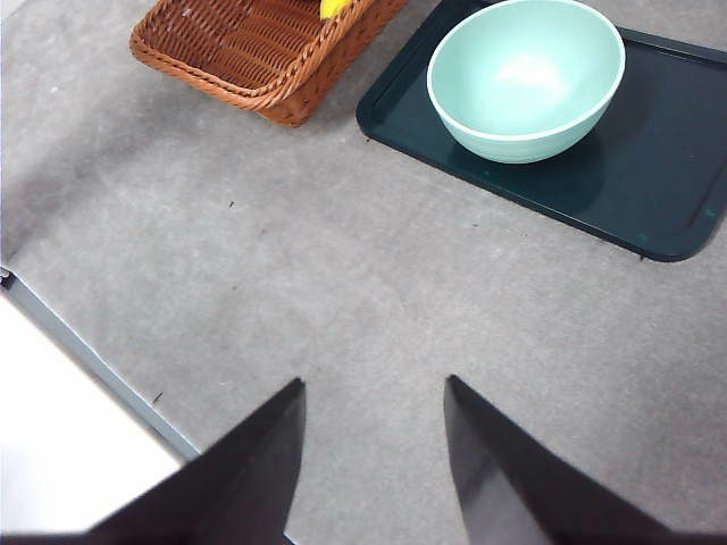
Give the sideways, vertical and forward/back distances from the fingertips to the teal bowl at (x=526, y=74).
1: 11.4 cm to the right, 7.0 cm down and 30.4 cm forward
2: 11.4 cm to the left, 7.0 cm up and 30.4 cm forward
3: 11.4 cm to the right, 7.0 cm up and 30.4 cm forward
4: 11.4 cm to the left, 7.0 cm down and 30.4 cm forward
3

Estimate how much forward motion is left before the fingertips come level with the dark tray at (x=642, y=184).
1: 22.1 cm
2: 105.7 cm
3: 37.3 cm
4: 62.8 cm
1

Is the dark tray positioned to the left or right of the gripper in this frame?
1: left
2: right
2

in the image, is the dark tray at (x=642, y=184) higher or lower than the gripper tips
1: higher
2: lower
1

